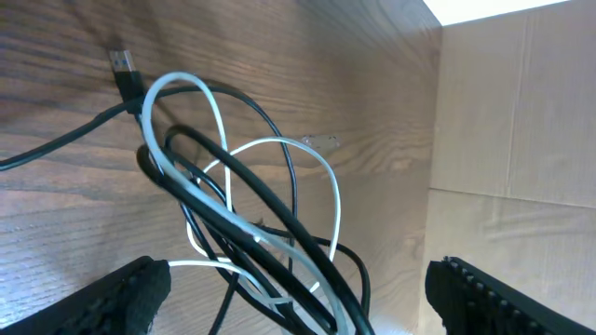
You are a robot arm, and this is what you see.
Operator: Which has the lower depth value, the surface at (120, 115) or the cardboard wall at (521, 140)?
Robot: the surface at (120, 115)
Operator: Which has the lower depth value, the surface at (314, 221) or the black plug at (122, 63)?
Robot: the black plug at (122, 63)
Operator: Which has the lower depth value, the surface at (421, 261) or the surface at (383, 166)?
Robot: the surface at (383, 166)
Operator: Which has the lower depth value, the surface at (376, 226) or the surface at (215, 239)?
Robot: the surface at (215, 239)
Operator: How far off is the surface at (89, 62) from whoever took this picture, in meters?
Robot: approx. 0.180 meters
